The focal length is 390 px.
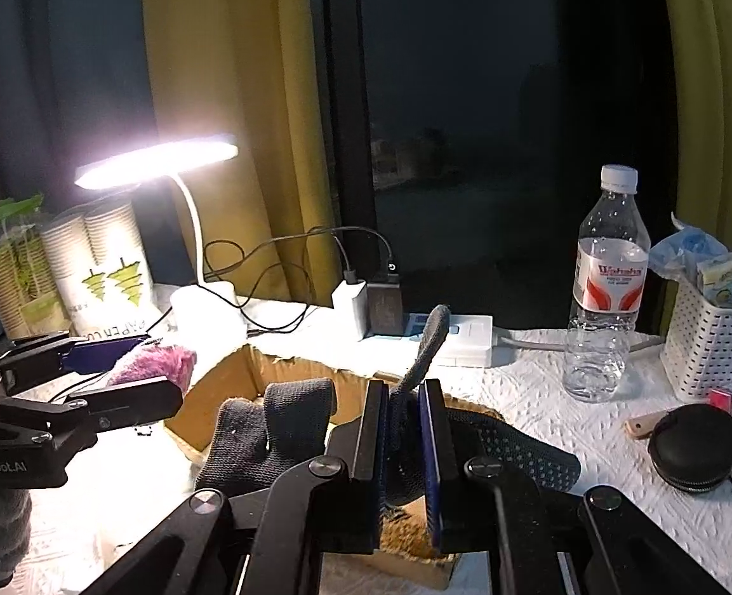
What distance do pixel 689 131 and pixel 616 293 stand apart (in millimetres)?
641

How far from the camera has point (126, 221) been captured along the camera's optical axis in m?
0.440

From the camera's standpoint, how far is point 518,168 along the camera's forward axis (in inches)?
29.59

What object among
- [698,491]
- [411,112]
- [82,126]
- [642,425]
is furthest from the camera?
[411,112]

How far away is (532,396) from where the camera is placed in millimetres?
361

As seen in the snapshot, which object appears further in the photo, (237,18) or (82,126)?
(82,126)

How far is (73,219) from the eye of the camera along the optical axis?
40.1 centimetres

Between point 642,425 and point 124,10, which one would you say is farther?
point 124,10

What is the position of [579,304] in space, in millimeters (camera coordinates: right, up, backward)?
(188, -7, -309)

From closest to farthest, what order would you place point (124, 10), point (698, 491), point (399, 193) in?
1. point (698, 491)
2. point (124, 10)
3. point (399, 193)

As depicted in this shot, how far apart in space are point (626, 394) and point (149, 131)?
2.602 feet

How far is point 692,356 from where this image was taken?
281 millimetres

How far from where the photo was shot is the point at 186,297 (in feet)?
1.587

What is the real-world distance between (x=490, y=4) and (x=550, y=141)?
1.061 ft

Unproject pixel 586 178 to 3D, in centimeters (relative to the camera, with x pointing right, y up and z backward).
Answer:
(48.3, 26.2, -73.5)

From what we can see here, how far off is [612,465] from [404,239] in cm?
67.0

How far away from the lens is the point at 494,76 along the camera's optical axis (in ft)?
2.201

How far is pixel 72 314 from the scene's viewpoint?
0.434 m

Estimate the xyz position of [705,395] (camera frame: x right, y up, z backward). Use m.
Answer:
(0.341, -0.104, -0.277)

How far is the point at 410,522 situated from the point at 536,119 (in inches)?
30.46

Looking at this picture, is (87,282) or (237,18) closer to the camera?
(87,282)

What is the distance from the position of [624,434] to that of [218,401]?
15.21 inches

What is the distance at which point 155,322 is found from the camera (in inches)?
19.38
